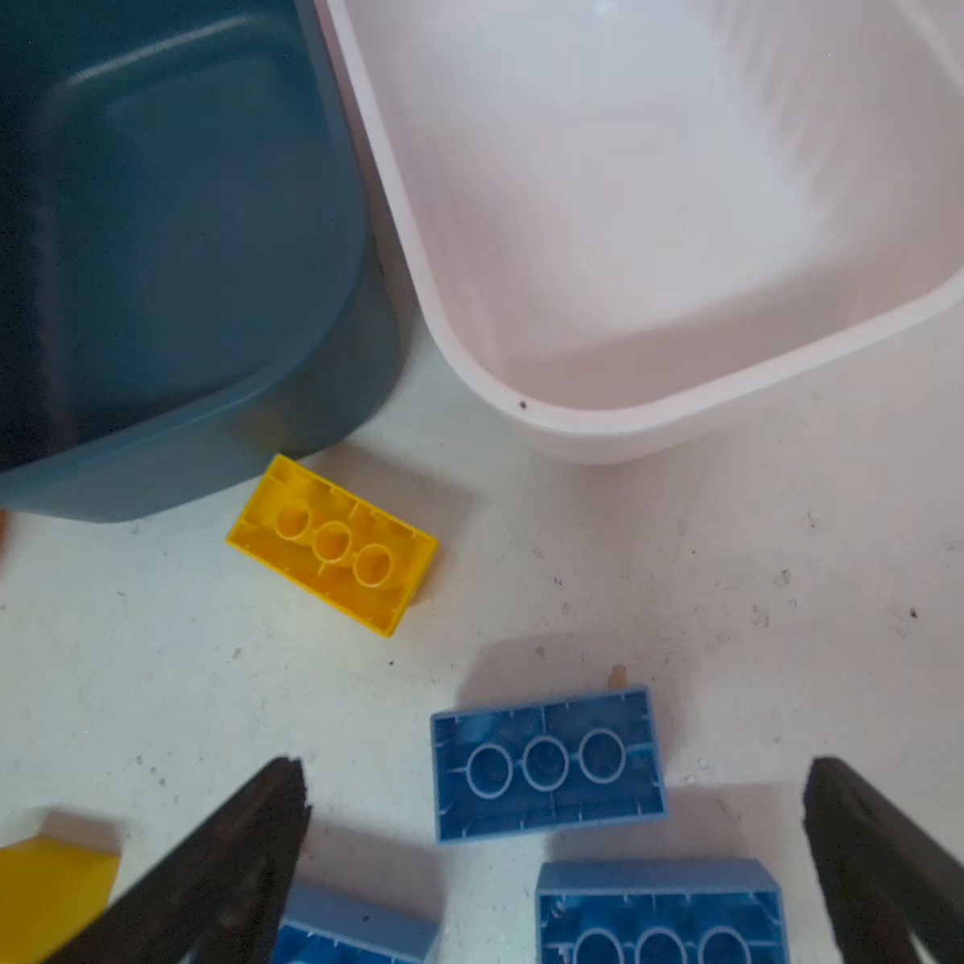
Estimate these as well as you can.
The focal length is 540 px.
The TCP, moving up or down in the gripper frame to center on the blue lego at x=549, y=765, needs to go 53 mm down.
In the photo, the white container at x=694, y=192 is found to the right of the gripper.
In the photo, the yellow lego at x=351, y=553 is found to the left of the gripper.
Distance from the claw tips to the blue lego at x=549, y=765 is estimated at 69 mm.
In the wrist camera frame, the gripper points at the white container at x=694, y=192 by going up.
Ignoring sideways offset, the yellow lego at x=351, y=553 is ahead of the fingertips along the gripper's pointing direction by 84 mm.
